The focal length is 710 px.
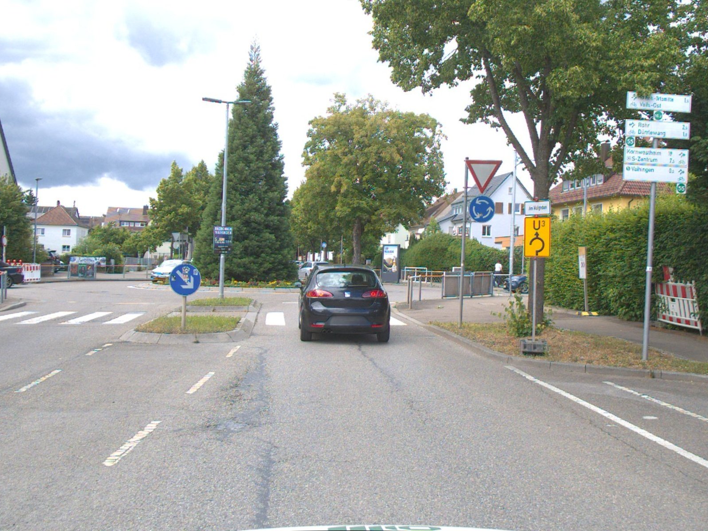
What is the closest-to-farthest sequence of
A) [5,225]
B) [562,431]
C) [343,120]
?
[562,431], [5,225], [343,120]

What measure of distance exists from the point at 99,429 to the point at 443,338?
906 cm

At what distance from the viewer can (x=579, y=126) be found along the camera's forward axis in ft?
51.1

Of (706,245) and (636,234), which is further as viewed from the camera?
(636,234)

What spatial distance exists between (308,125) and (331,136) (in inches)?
86.5

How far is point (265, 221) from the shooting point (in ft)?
121

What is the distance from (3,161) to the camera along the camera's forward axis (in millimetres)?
54302

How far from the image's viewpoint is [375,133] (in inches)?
2199

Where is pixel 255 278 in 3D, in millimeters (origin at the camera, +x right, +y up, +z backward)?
(-5256, -677, -38215)

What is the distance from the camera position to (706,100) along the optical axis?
40.4 ft

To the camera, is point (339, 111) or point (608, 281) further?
point (339, 111)

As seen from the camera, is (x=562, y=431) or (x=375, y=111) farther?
(x=375, y=111)

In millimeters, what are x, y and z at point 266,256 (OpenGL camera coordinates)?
(-4474, 442, -36317)

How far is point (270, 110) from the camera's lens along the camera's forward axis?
38.9 m

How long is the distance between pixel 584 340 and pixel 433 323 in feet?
15.1

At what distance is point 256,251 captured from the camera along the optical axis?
36.7m

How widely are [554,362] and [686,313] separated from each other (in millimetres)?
6430

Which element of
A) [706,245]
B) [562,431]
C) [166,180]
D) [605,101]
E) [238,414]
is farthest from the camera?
[166,180]

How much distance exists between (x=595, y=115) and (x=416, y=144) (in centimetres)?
4509

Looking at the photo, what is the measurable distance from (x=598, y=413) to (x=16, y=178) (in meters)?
45.5

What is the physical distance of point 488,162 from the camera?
16.1 meters

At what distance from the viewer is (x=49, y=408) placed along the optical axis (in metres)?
7.31

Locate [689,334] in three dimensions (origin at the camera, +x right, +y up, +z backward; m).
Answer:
(6.84, -1.34, -14.66)
